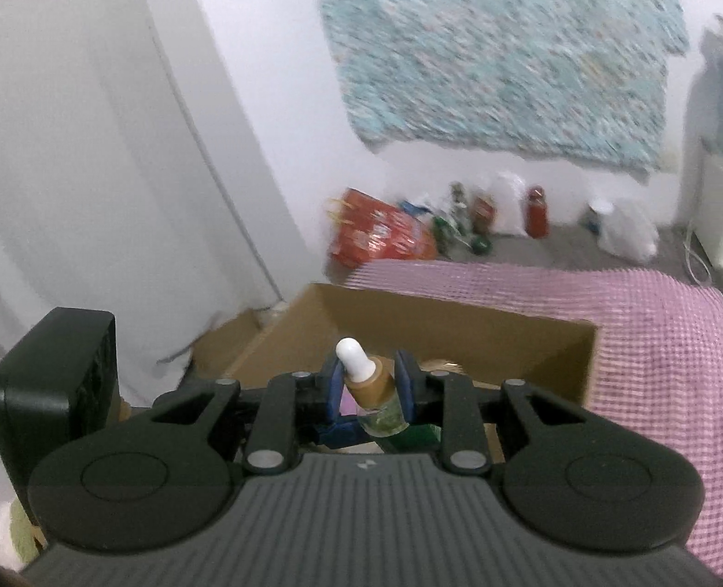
I'd like the distance from the camera to the spot at <191, 289>. Report lengths in cm. Reply in plain English.
The distance between the lens and the spot at <191, 289> is 117.6 centimeters.
I'd like the distance from the camera to the spot at <400, 113>. Report lengths in cm. Reply in plain English.
The distance between the lens and the spot at <400, 113> is 125.5 centimeters.
I'd like the distance from the camera to the spot at <497, 147>. Report lengths in cm. Reply in plain English.
The distance between the lens and the spot at <497, 147> is 117.6 centimeters.
I'd like the distance from the camera to the spot at <471, 523>. Report lengths in cm. Reply in plain English.
The distance between the lens and the spot at <471, 523> is 4.1 centimeters.
I'd like the distance from the camera to the spot at <137, 52>. Report lengths in cm. Reply in plain English.
The distance between the lens and the spot at <137, 52> is 74.8 centimeters.
